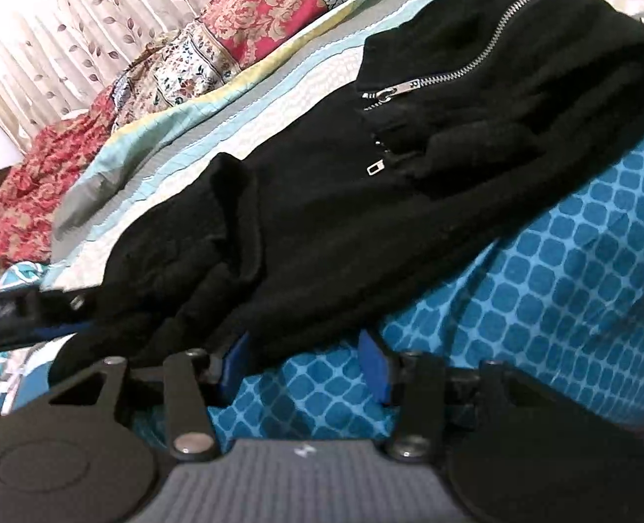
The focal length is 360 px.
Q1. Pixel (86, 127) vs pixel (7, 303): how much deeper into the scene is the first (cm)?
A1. 88.3 centimetres

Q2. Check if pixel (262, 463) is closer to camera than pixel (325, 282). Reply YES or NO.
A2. YES

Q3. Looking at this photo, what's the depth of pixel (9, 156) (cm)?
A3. 120.4 centimetres

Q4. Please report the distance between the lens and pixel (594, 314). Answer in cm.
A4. 11.5 centimetres

